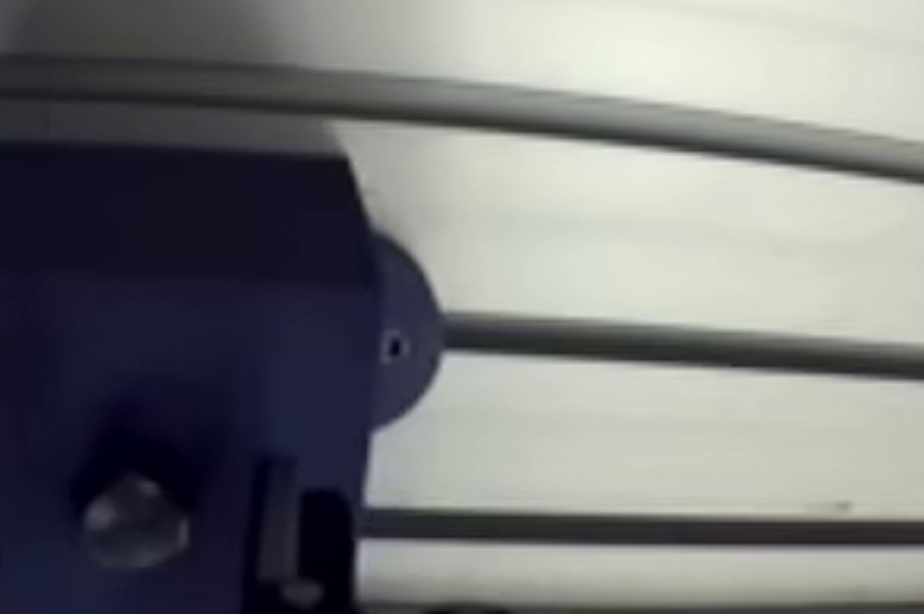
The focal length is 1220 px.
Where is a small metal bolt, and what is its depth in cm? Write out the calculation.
Position in the image: (137, 526)
Endpoints: (83, 520), (188, 520)
Size in pixels = 188 - 83 = 105 px
True size ~ 1.6 cm
Distance = focal length * true size / size in pixels = 1220 * 1.6 / 105 = 18.6 cm
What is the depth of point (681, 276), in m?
0.260
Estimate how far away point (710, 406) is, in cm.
27.5
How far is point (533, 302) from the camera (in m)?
0.260
